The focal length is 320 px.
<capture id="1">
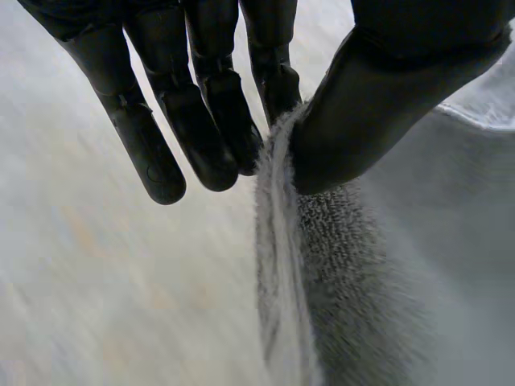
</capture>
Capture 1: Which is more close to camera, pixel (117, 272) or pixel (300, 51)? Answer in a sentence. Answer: Between pixel (117, 272) and pixel (300, 51), the one closer to the camera is pixel (117, 272).
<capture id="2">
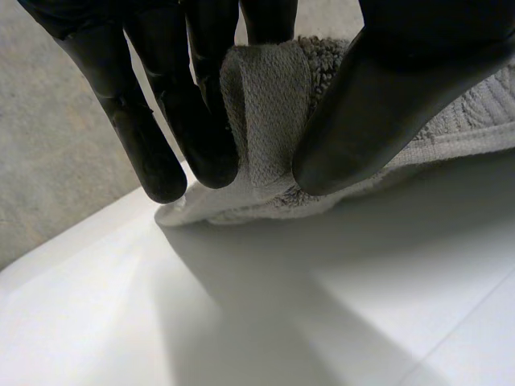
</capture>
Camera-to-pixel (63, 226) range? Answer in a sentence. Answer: From the viewpoint of this photo, pixel (63, 226) is 22 inches away.
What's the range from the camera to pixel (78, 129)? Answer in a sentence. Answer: Pixel (78, 129) has a depth from the camera of 21 inches.
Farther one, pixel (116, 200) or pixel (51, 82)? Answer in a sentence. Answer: From the camera's viewpoint, the farther of pixel (116, 200) and pixel (51, 82) is pixel (116, 200).
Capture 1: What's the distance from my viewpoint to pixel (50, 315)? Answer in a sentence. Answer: The distance between the camera and pixel (50, 315) comes out to 20 inches.
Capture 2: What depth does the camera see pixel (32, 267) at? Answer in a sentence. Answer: Along the camera's viewing axis, pixel (32, 267) is 18 inches out.
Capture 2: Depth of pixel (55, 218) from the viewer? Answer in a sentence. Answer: Pixel (55, 218) sits 21 inches from the camera.
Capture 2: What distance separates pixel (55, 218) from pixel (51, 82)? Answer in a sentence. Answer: distance from pixel (55, 218) to pixel (51, 82) is roughly 9 inches
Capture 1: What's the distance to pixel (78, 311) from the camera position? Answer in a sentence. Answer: Pixel (78, 311) lies at roughly 20 inches from the camera.
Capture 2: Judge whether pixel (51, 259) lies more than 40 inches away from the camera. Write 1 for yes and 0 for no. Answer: 0
